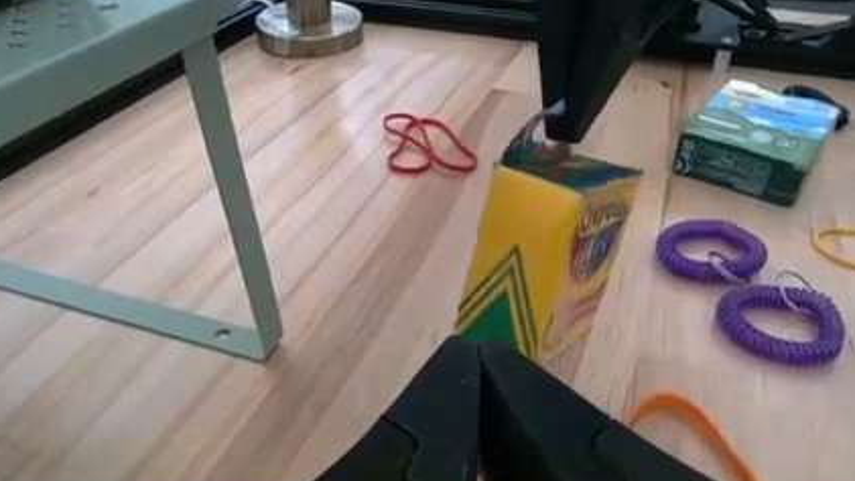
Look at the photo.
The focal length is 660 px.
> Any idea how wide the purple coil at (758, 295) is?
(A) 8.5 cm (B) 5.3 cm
(B) 5.3 cm
